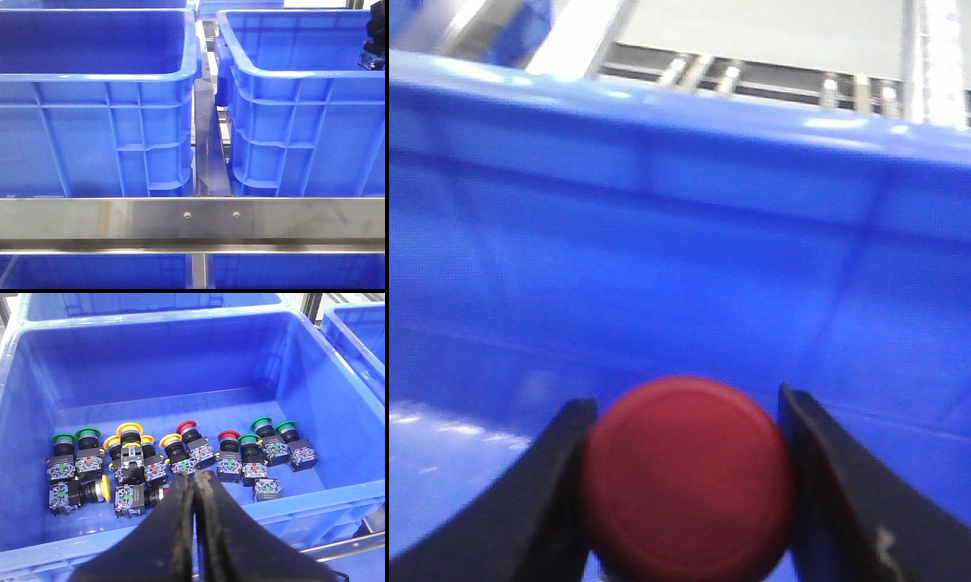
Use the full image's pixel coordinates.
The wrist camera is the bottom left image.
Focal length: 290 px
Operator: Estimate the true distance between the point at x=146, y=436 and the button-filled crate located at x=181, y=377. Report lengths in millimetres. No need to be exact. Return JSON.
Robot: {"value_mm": 134}
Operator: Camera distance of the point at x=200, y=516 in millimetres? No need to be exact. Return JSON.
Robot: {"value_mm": 105}
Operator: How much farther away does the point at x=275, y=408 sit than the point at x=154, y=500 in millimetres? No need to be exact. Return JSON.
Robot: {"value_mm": 150}
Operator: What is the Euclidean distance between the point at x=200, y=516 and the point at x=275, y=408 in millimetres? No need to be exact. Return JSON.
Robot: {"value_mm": 476}
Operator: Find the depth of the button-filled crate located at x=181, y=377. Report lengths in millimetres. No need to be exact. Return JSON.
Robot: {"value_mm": 526}
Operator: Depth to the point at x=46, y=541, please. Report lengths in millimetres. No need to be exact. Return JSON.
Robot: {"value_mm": 375}
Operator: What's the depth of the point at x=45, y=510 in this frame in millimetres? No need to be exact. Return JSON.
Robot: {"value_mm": 390}
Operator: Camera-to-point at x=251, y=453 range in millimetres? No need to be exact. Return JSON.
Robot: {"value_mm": 449}
